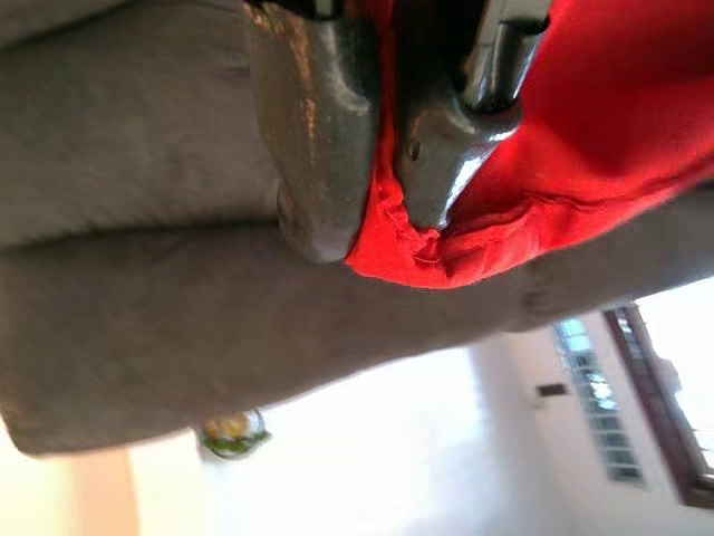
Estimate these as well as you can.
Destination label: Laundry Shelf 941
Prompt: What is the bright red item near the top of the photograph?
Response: A piece of fabric

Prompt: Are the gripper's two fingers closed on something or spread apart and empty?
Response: The fingers are closed on something.

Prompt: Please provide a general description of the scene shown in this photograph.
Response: Two dark gripper fingers hold the edge of a piece of red fabric in front of a grey-brown cushioned piece of furniture. The background shows a brightly lit room with pale walls and windows, along with a small, blurry yellow and green item.

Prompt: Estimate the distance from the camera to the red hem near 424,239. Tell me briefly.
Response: Around 7.1 cm.

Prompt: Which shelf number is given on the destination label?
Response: Shelf 941

